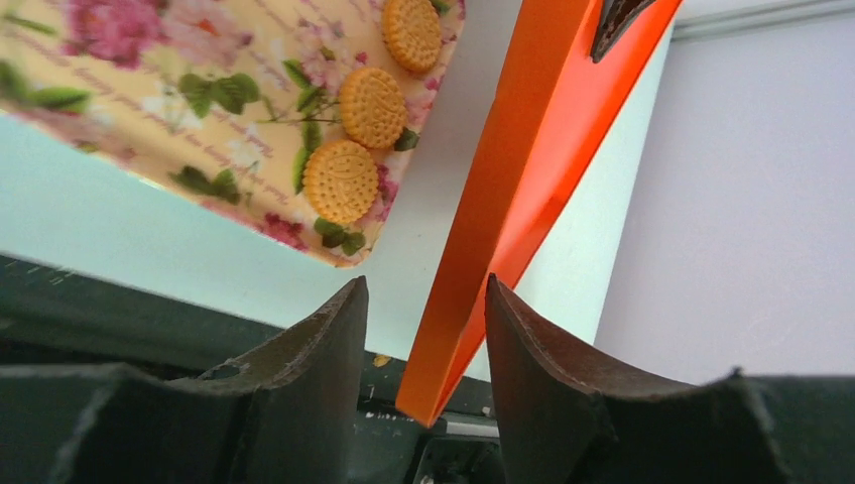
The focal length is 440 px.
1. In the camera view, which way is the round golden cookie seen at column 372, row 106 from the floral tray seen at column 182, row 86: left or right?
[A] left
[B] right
B
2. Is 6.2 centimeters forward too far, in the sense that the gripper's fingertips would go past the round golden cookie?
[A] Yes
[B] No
B
